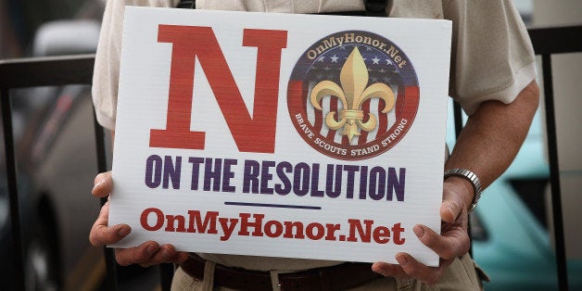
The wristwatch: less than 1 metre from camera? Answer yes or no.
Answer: no
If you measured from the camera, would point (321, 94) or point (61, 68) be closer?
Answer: point (321, 94)
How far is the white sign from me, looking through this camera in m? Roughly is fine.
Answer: 1.8
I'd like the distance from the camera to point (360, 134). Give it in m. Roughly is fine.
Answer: 1.8
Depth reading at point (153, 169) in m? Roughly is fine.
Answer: 1.8
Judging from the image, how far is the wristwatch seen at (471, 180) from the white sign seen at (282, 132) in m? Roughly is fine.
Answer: 0.3
